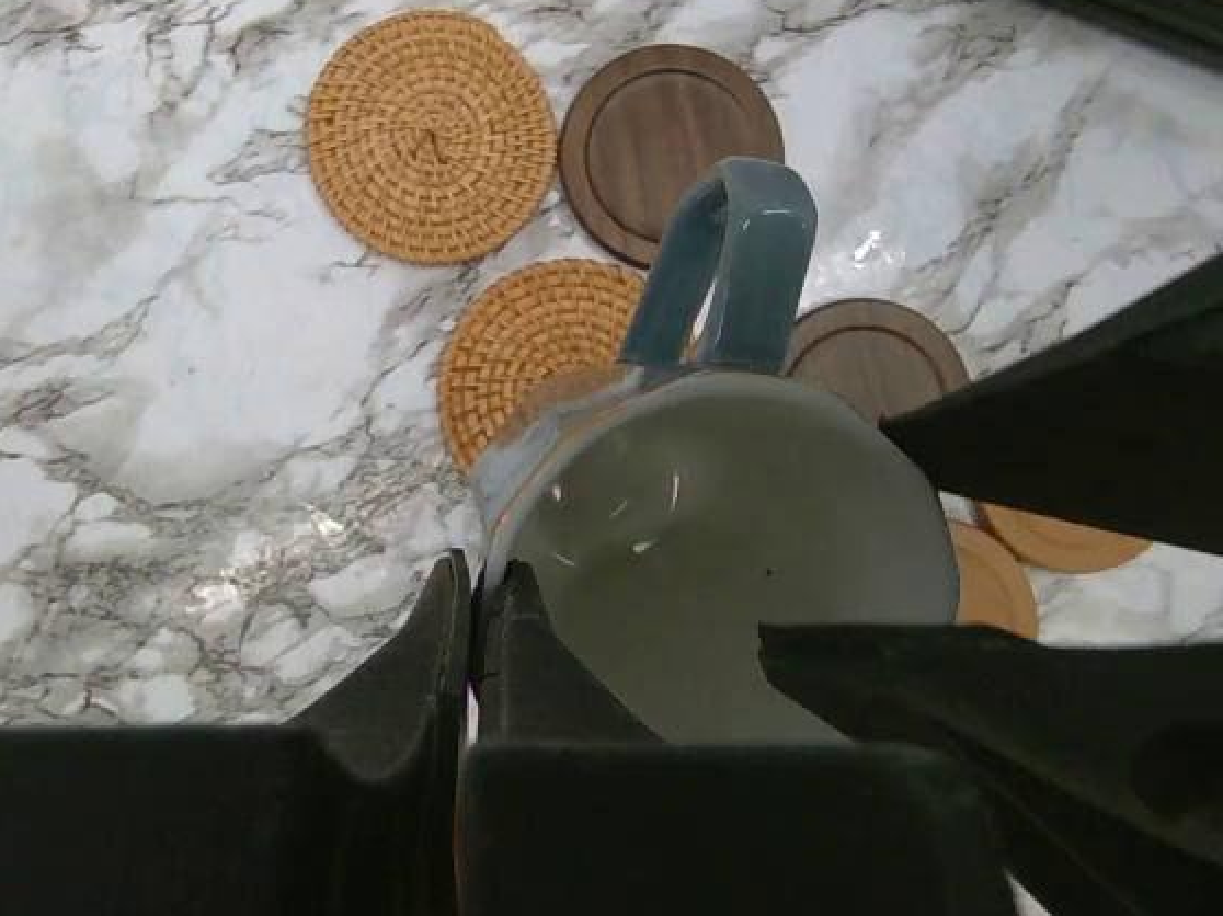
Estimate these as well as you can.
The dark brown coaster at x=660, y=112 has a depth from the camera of 33.9 cm.
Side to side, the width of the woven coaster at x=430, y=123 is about 9.9 cm.
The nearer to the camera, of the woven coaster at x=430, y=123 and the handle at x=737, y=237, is the handle.
